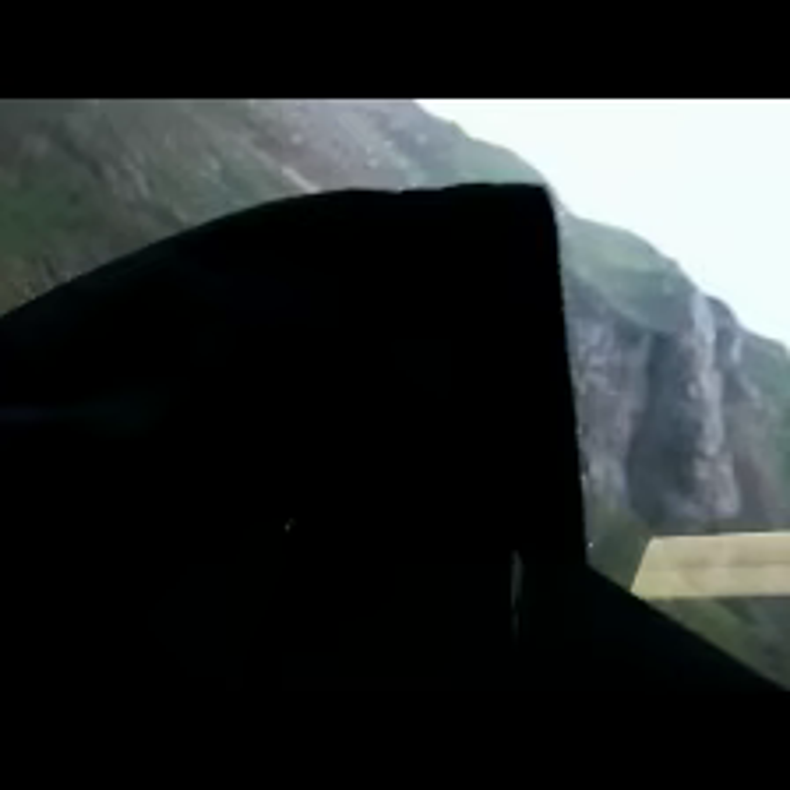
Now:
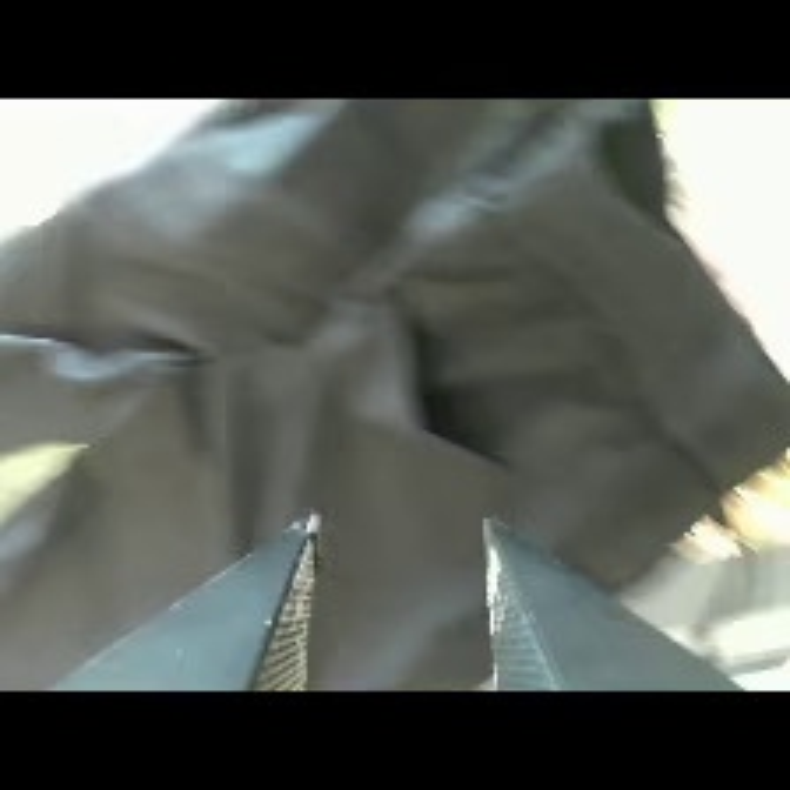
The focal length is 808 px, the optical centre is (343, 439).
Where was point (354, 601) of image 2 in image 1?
out of view
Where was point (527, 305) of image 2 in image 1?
out of view
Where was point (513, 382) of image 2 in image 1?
out of view
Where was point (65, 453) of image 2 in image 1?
out of view
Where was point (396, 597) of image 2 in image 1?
out of view
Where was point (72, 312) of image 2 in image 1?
out of view
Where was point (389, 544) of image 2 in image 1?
out of view
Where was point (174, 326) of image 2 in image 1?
out of view
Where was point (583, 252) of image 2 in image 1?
out of view
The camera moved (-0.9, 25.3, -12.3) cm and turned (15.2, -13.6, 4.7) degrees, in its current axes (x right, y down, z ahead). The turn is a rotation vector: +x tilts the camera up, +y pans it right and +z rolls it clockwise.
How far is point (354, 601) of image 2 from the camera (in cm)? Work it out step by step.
In image 1: out of view, so can't triangulate
Depth by eye ≈ 44.3 cm
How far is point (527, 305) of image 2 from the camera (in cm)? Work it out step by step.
In image 1: out of view, so can't triangulate
Depth by eye ≈ 35.4 cm
